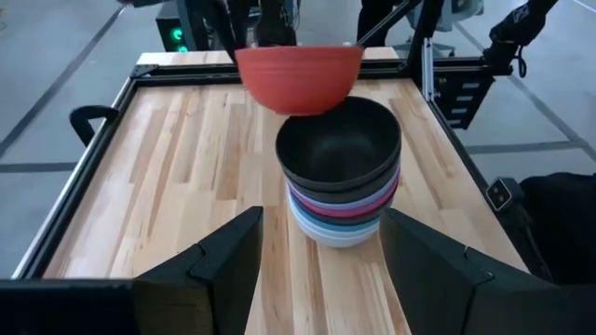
In the wrist camera image, the vertical offset of the red bowl at (x=299, y=78) from the gripper's pointing line is 4 centimetres up.
Only counting the approach direction, the black bowl at (x=338, y=147) is forward of the fingertip plane by 30 centimetres.
For the fingertips to be even with the red bowl at (x=299, y=78), the arm must advance 22 centimetres.
The left/right gap between the gripper fingers and the black bowl at (x=338, y=147) measures 4 centimetres to the right.
